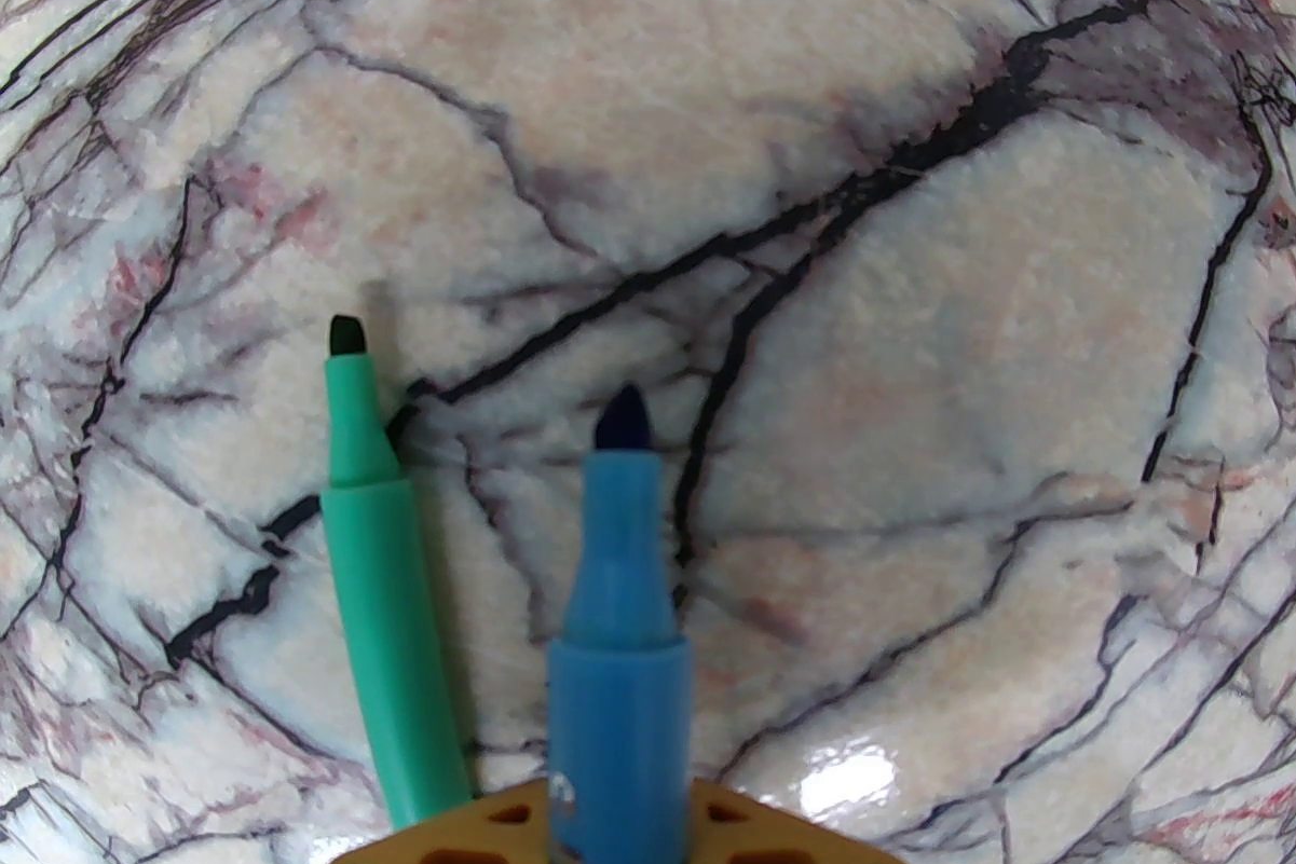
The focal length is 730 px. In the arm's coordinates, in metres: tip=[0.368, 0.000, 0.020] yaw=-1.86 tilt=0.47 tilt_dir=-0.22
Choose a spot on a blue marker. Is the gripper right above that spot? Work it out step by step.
Blue marker: at (597, 803)
Where the gripper would land: (638, 753)
Error right in the picture ≈ -0.003 m
Error up in the picture ≈ 0.011 m (as if seen from straight overhead; perspective puts the point's pixel below the landing spot)
Picture right, in the arm's axes = (cos(yaw), sin(yaw)) = (cos(-1.86), sin(-1.86)) = (-0.285, -0.958)
Picture up, in the arm's axes = (-sin(yaw), cos(yaw)) = (0.958, -0.285)
Move = error right × picture right + error up × picture up = -0.003 × (-0.285, -0.958) + 0.011 × (0.958, -0.285) = (0.011, 0.000) m
Goal = tip + move = (0.368, 0.000) + (0.011, 0.000) = (0.379, 0.000) m
Distance to move = √(0.011² + 0.000²) = 0.011 m
Lined up (within 0.02 m)? 0.011 < 0.02, so yes
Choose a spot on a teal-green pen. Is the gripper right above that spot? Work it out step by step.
Teal-green pen: at (367, 504)
Where the gripper would land: (638, 753)
Error right in the picture ≈ -0.039 m
Error up in the picture ≈ 0.033 m
Picture right, in the arm's axes = (cos(yaw), sin(yaw)) = (cos(-1.86), sin(-1.86)) = (-0.285, -0.958)
Picture up, in the arm's axes = (-sin(yaw), cos(yaw)) = (0.958, -0.285)
Move = error right × picture right + error up × picture up = -0.039 × (-0.285, -0.958) + 0.033 × (0.958, -0.285) = (0.043, 0.028) m
Goal = tip + move = (0.368, 0.000) + (0.043, 0.028) = (0.411, 0.028) m
Distance to move = √(0.043² + 0.028²) = 0.051 m
Lined up (within 0.02 m)? 0.051 ≥ 0.02, so no
